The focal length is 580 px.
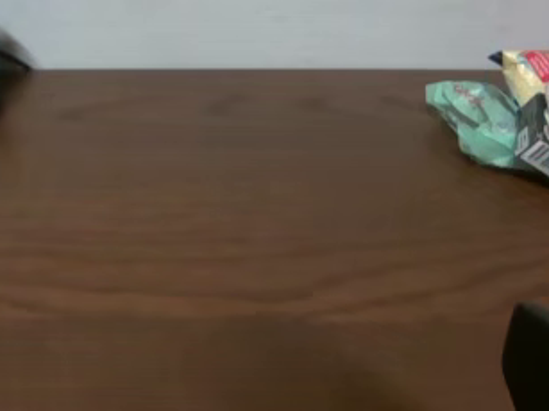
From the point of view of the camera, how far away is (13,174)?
42.9 cm

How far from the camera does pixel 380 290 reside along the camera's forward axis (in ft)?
1.173

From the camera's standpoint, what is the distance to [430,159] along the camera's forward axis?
0.484 metres

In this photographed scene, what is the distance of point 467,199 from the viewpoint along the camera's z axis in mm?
441

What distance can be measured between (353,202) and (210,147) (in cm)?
12.9

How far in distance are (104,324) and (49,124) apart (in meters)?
0.250

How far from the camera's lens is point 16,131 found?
481mm

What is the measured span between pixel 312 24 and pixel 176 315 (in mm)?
378

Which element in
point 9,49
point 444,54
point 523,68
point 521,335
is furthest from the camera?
point 444,54

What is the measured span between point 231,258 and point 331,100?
0.248m

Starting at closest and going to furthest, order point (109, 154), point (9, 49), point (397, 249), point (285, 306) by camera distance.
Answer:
point (285, 306), point (397, 249), point (109, 154), point (9, 49)

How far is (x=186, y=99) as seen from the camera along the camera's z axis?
1.806 ft

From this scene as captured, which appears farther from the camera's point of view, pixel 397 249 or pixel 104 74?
pixel 104 74

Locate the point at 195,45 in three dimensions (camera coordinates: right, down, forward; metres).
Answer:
(-0.083, -0.169, 0.595)

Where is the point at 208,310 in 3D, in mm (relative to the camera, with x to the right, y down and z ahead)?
(-38, 59, 333)

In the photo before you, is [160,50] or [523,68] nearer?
[523,68]

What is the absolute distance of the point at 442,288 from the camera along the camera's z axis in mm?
362

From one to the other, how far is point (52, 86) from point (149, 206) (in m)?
0.236

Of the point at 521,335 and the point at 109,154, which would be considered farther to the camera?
the point at 109,154

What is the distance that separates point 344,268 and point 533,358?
0.276 meters

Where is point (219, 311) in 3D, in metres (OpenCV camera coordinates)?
(-0.032, 0.060, 0.332)

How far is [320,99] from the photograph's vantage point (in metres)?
0.565

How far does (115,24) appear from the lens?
572mm
